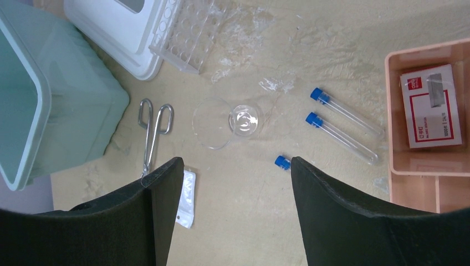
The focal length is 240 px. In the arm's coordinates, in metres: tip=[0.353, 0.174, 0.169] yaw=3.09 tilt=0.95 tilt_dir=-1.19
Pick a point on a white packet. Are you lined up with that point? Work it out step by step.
White packet: pixel (188, 199)
Spot straight below the gripper: (305, 142)
Error right in the picture: about -0.183 m
Error up in the picture: about -0.099 m
Picture right, in the arm's axes = (cos(yaw), sin(yaw)) = (cos(3.09), sin(3.09)) = (-0.999, 0.052)
Picture up, in the arm's axes = (-sin(yaw), cos(yaw)) = (-0.052, -0.999)
Move = error right * picture right + error up * picture up = -0.183 * (-0.999, 0.052) + (-0.099) * (-0.052, -0.999) = (0.188, 0.089) m
New position = tip + move = (0.353, 0.174) + (0.188, 0.089) = (0.541, 0.263) m
Distance to move = sqrt(0.188^2 + 0.089^2) = 0.208 m
Lined up (within 0.02 m)? 0.208 >= 0.02, so no
